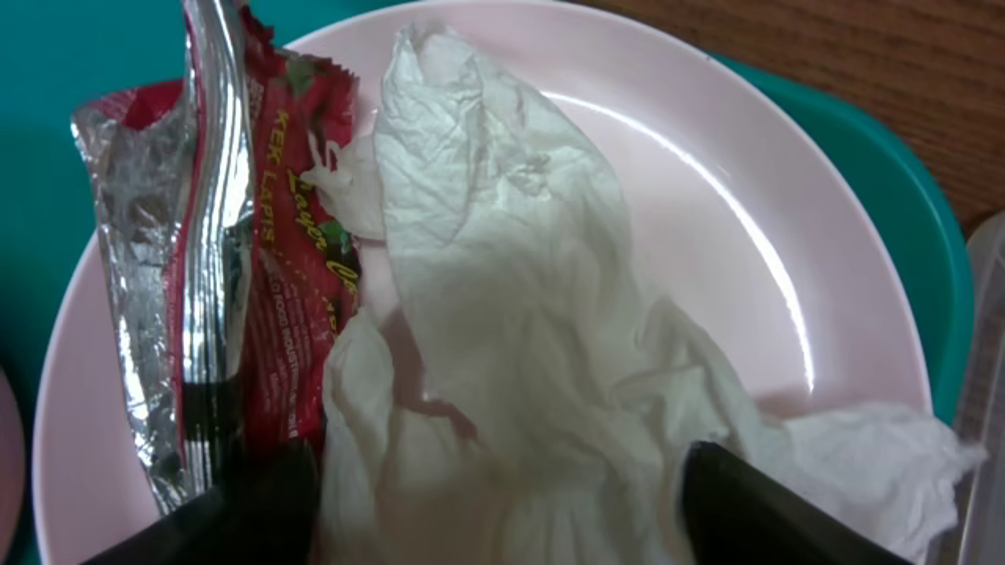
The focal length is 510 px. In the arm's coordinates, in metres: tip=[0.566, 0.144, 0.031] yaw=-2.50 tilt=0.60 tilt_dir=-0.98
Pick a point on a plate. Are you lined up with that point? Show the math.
Plate: pixel (759, 245)
Going straight down, the gripper lands at: (495, 458)
Error right in the picture ~ 0.064 m
Error up in the picture ~ 0.049 m
Picture right, in the arm's axes = (cos(yaw), sin(yaw)) = (cos(-2.50), sin(-2.50)) = (-0.801, -0.598)
Picture up, in the arm's axes = (-sin(yaw), cos(yaw)) = (0.598, -0.801)
Move = error right * picture right + error up * picture up = 0.064 * (-0.801, -0.598) + 0.049 * (0.598, -0.801) = (-0.022, -0.078) m
Target = tip + move = (0.566, 0.144) + (-0.022, -0.078) = (0.544, 0.066) m
Length of the move = sqrt((-0.022)**2 + (-0.078)**2) = 0.081 m
Lined up (within 0.02 m)? 0.081 >= 0.02, so no
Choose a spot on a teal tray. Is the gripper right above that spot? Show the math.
Teal tray: pixel (79, 65)
Going straight down, the gripper lands at: (495, 458)
Error right in the picture ~ -0.119 m
Error up in the picture ~ 0.101 m
Picture right, in the arm's axes = (cos(yaw), sin(yaw)) = (cos(-2.50), sin(-2.50)) = (-0.801, -0.598)
Picture up, in the arm's axes = (-sin(yaw), cos(yaw)) = (0.598, -0.801)
Move = error right * picture right + error up * picture up = -0.119 * (-0.801, -0.598) + 0.101 * (0.598, -0.801) = (0.156, -0.010) m
Target = tip + move = (0.566, 0.144) + (0.156, -0.010) = (0.722, 0.134) m
Length of the move = sqrt(0.156**2 + (-0.010)**2) = 0.156 m
Lined up (within 0.02 m)? 0.156 >= 0.02, so no
